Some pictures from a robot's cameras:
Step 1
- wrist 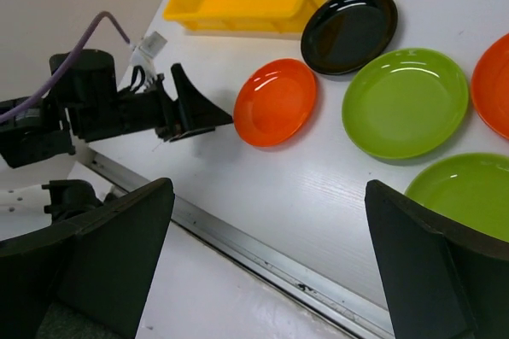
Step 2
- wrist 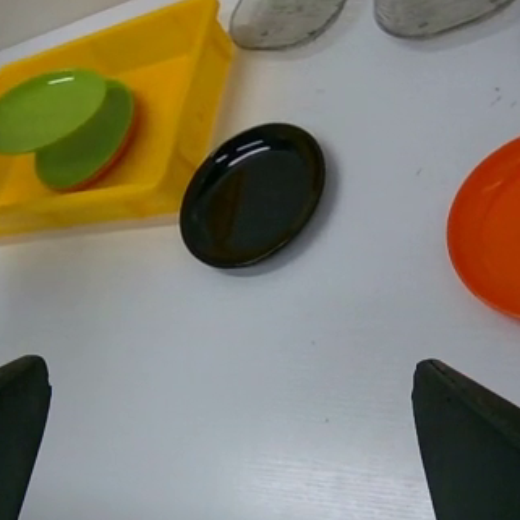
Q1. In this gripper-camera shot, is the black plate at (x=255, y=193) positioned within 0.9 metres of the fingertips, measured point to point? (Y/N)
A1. Y

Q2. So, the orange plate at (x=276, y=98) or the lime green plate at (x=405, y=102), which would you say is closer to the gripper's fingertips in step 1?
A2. the lime green plate

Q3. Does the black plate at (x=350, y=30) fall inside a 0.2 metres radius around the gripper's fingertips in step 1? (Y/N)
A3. N

